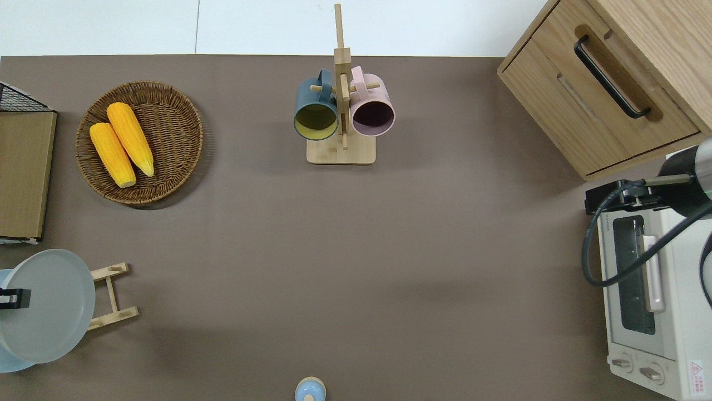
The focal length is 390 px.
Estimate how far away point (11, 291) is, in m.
0.537
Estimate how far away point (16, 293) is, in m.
0.530
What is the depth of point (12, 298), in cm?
52.7
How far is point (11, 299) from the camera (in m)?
0.526
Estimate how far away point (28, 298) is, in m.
0.605
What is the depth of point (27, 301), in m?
0.601
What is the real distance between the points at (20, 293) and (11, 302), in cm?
1.4
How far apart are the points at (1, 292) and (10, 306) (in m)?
0.040
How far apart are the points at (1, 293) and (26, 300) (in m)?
0.057
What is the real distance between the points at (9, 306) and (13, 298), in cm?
1.6
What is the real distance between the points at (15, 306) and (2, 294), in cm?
5.2
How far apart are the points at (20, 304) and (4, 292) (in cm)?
5.3
